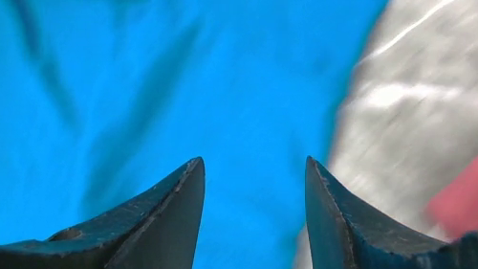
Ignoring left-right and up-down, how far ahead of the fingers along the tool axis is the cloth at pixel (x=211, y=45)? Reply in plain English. Roughly 127 millimeters ahead of the tips.
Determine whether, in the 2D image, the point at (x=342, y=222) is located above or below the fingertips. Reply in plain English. The point at (x=342, y=222) appears below the fingertips in the 2D image.
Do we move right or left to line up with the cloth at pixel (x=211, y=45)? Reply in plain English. Left, judging by the image.
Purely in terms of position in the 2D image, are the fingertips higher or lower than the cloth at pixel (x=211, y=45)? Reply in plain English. The fingertips are lower in the 2D image.
